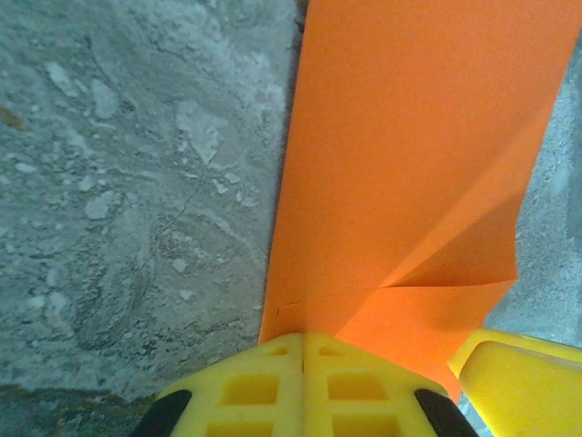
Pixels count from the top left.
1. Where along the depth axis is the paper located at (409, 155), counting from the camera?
3.6 in
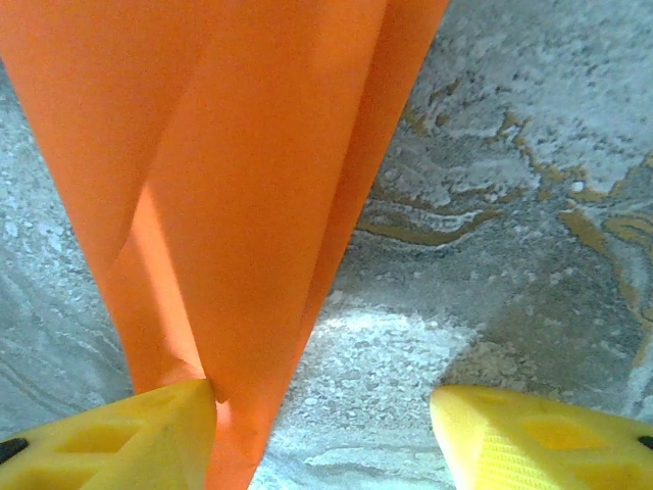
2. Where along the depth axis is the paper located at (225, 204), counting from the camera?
3.1 in
